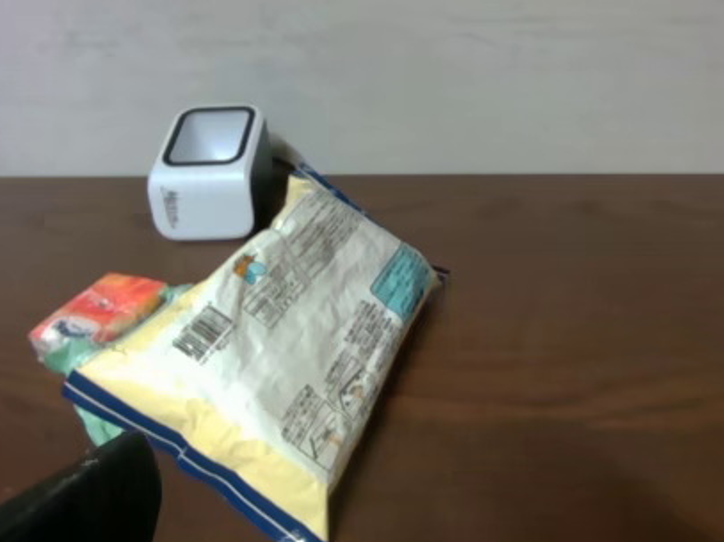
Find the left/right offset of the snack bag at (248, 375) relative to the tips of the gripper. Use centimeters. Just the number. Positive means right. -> -8.6
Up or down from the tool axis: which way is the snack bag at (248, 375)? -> down
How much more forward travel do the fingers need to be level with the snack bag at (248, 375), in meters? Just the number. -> 0.142
